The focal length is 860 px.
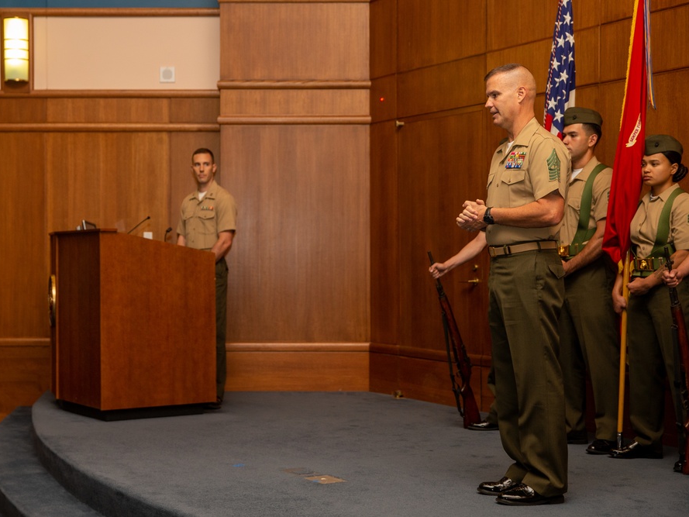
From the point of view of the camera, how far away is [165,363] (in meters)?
4.75

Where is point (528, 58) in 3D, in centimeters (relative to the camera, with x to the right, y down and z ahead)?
(106, -116, 495)

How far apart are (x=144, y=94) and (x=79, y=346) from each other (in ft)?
7.82

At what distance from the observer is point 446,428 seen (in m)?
4.49

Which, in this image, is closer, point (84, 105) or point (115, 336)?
point (115, 336)

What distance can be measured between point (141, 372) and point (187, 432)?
0.53 meters

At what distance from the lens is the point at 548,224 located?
2847 millimetres

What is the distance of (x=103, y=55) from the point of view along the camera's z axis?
6.42 m

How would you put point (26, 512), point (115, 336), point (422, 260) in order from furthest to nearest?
1. point (422, 260)
2. point (115, 336)
3. point (26, 512)

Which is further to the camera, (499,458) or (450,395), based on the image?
(450,395)

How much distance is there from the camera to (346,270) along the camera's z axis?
611 cm

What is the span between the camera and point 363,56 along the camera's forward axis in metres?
6.13

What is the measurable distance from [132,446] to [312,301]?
2.37 metres

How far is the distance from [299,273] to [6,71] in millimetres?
2644

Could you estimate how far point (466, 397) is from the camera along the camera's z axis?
448 cm

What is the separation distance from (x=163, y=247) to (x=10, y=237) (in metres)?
2.24

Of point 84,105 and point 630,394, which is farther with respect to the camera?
point 84,105

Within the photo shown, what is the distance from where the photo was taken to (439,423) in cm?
464

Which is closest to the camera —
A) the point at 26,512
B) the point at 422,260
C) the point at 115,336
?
the point at 26,512

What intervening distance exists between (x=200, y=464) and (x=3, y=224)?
3.63 metres

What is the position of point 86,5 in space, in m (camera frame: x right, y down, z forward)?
(-1.94, -1.90, 6.43)

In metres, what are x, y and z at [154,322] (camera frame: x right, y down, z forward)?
(-1.05, 0.36, 4.72)

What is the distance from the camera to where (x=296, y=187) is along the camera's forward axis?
6.11 metres
